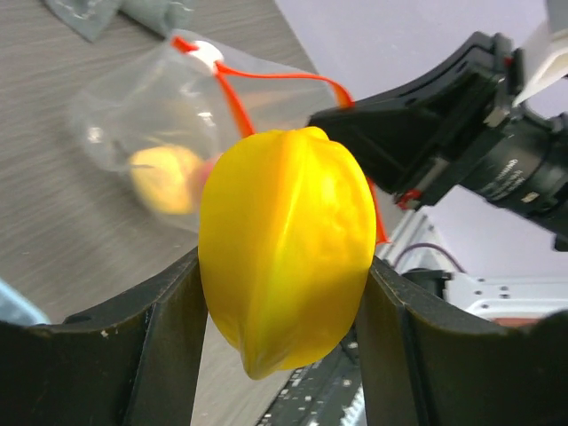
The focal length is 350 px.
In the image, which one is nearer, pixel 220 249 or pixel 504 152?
pixel 220 249

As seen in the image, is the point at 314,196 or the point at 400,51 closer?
the point at 314,196

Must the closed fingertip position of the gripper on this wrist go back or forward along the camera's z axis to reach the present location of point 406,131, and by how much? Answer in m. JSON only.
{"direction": "forward", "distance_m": 0.067}

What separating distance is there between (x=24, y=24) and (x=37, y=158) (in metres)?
0.157

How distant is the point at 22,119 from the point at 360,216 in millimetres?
390

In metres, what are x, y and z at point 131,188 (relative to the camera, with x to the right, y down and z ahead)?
(-0.176, -0.030, 0.400)

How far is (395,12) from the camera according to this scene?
2.014ft

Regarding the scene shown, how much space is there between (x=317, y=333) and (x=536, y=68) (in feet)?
0.528

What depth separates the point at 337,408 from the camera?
0.491 meters

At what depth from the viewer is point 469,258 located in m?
0.789

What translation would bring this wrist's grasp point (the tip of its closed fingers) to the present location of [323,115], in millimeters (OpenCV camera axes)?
(30, -88, 99)

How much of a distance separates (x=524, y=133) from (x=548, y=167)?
2.3 cm

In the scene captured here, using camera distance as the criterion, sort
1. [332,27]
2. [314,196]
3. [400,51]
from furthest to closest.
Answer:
1. [332,27]
2. [400,51]
3. [314,196]

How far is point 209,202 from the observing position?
0.389 feet

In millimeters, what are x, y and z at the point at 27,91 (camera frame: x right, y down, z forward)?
(-269, -129, 361)

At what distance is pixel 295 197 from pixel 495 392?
2.63 inches

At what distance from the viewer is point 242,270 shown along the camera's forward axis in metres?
0.109

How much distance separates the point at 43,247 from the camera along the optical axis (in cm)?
33.2

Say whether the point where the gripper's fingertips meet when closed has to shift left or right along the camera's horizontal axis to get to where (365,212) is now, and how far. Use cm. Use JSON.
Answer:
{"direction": "right", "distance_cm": 2.8}

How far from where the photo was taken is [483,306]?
0.444 meters

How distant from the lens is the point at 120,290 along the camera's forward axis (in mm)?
363

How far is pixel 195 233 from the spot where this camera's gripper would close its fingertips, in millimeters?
305

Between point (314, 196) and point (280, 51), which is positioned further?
point (280, 51)

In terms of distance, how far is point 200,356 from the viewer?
126 millimetres

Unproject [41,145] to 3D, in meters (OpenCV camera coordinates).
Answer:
(-0.251, -0.072, 0.355)

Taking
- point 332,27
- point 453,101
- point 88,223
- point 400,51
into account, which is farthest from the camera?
point 332,27

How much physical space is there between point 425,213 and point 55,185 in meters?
0.717
